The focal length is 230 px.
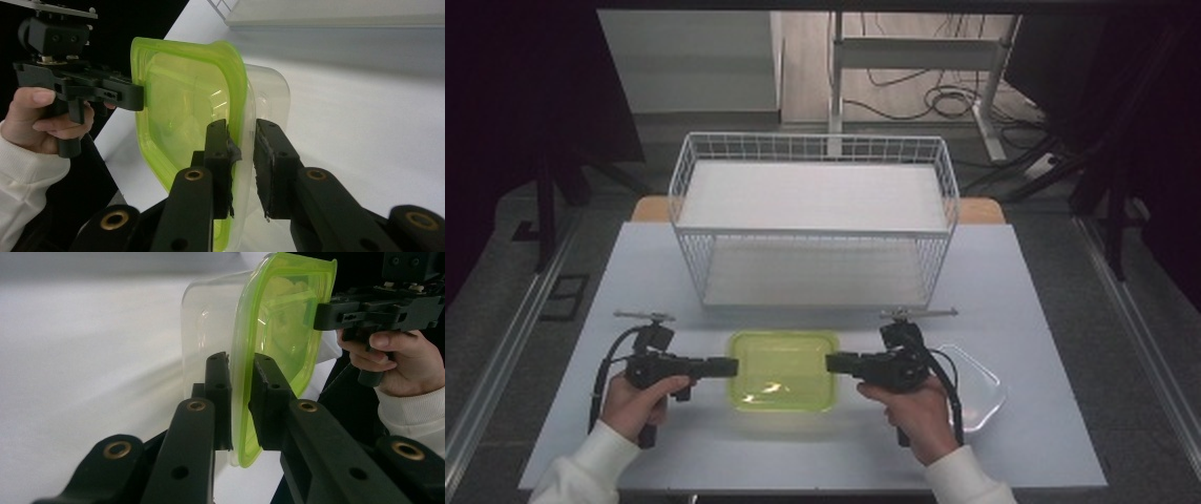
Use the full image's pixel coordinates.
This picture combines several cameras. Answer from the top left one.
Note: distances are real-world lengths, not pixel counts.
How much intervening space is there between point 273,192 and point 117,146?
14.65 inches

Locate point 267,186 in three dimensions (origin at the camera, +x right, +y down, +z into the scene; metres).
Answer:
(0.015, 0.021, 0.078)

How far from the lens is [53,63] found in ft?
0.73

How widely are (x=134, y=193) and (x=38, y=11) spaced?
0.23 m

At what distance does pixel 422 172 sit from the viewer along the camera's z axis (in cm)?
13.8

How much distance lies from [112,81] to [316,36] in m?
0.20

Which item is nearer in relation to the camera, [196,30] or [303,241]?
[303,241]

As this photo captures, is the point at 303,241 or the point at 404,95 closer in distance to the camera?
the point at 303,241

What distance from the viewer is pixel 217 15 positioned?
1.244ft

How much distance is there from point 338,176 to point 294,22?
0.18 meters

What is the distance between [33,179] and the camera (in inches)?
10.72

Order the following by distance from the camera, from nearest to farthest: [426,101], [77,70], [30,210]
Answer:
[426,101] < [77,70] < [30,210]

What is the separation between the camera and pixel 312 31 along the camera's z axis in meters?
0.24

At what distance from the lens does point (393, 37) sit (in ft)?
0.60

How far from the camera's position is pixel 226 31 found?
34.0cm

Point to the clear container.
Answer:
[270,97]

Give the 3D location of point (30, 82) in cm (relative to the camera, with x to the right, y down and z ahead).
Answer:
(-17.7, -4.0, 21.0)

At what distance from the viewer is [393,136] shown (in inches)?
6.14
